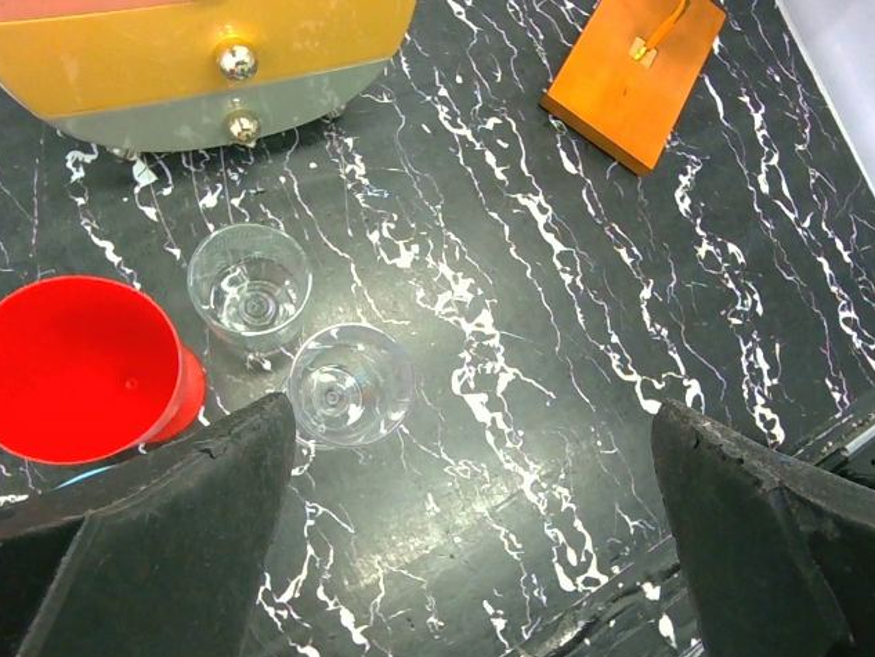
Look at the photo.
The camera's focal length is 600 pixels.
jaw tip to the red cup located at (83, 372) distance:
28.4cm.
